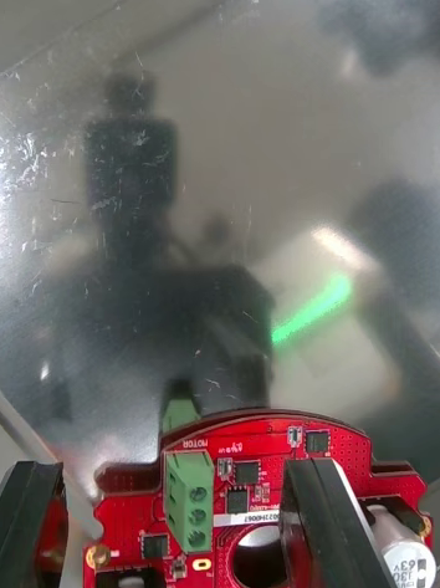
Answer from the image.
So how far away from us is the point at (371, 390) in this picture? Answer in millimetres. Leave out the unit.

131

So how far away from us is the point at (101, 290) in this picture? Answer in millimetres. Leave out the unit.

111

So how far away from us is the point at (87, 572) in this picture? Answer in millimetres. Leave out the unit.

123

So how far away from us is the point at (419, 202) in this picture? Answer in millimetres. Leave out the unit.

118

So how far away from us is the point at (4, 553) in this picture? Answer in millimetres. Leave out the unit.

78

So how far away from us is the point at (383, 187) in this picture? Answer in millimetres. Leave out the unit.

115

